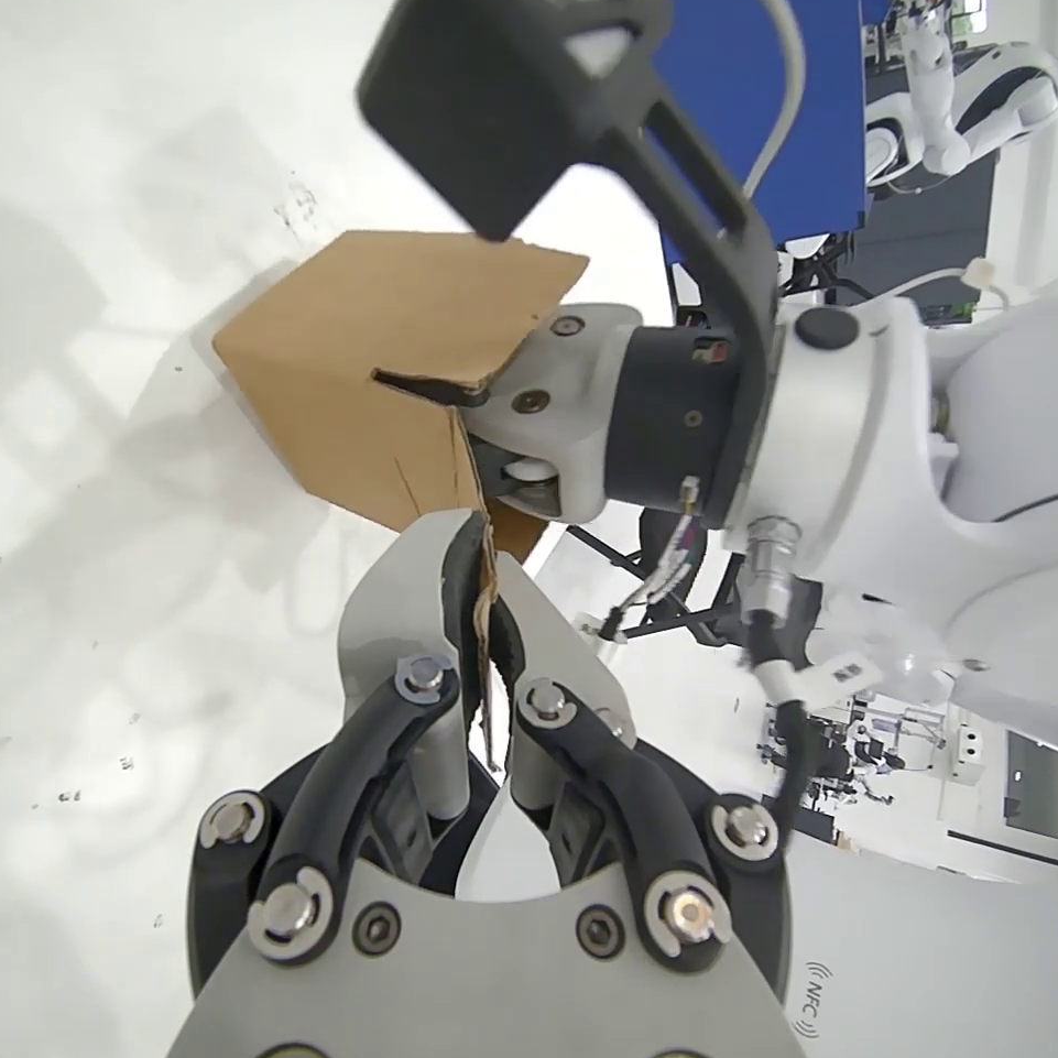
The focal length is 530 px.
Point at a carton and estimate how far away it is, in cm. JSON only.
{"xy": [362, 399], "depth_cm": 16.6}
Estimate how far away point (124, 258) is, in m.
0.180
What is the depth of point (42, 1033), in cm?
18.4
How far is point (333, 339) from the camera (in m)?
0.176
